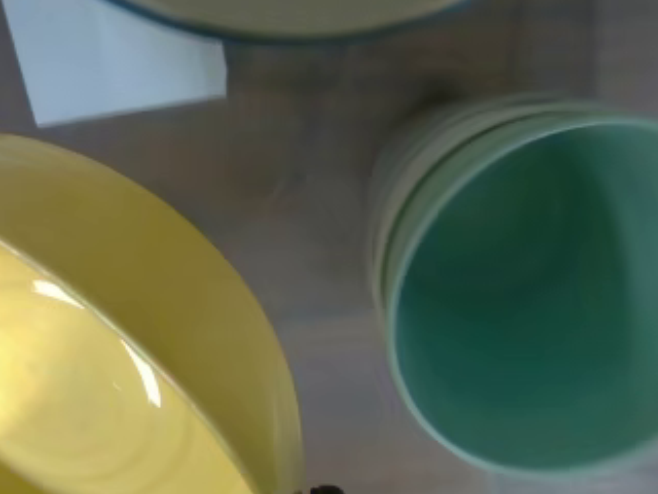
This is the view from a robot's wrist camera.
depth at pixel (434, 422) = 15.5 centimeters
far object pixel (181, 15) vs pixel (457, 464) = Pixel (457, 464)
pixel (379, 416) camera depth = 29.1 centimeters
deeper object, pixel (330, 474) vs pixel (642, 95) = Pixel (330, 474)
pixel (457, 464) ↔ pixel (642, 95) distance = 17.2 centimeters
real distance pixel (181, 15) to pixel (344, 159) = 9.4 centimeters
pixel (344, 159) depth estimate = 25.6 centimeters
